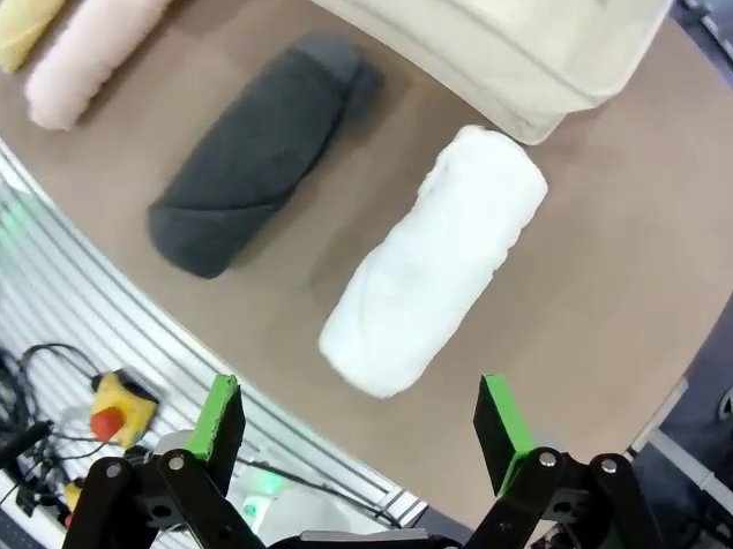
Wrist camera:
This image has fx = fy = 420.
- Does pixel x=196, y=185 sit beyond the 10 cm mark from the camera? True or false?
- true
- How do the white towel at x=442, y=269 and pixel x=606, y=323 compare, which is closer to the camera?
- the white towel at x=442, y=269
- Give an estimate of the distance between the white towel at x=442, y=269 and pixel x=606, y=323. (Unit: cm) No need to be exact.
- approx. 20 cm
